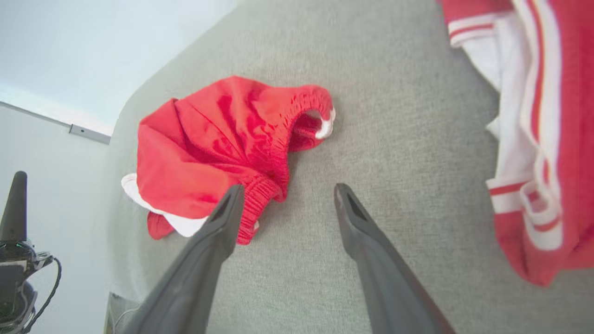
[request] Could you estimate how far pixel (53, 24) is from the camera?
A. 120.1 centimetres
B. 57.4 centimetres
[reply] B.
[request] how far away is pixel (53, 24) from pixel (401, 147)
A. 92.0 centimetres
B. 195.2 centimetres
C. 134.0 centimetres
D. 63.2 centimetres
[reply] A.
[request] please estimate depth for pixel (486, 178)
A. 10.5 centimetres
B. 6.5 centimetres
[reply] A.
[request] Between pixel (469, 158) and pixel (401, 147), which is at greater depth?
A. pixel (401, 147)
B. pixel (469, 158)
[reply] A.
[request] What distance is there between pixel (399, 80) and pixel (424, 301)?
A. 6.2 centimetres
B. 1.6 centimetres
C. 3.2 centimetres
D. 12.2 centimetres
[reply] D.
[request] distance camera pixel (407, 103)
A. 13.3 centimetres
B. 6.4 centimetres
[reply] A.
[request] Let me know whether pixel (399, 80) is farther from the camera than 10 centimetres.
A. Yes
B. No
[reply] A.
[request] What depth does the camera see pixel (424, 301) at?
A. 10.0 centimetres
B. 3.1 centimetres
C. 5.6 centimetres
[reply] C.
